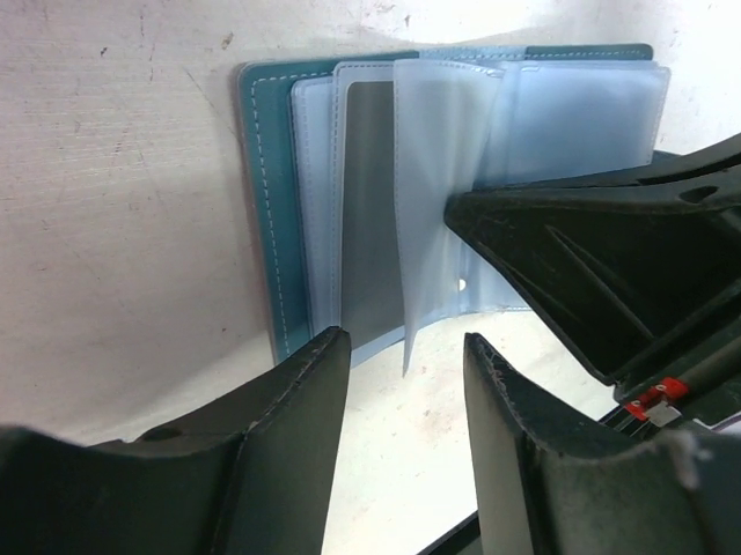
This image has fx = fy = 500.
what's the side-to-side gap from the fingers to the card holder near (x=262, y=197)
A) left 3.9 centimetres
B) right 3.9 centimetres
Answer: A)
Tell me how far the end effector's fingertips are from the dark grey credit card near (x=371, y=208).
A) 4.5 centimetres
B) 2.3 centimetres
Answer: A)
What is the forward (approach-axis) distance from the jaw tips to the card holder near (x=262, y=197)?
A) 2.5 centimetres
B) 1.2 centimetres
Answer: A)
